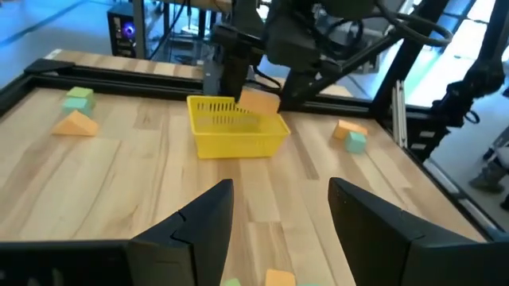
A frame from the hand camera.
Query: If the camera wanted to lean toward the green block seen at 75,103, which way would it lean, left or right?
Result: Left
Query: If I slice the image with a vertical cut through the gripper, which piece, right or left, would contain the orange block seen at 76,125?
Result: Left
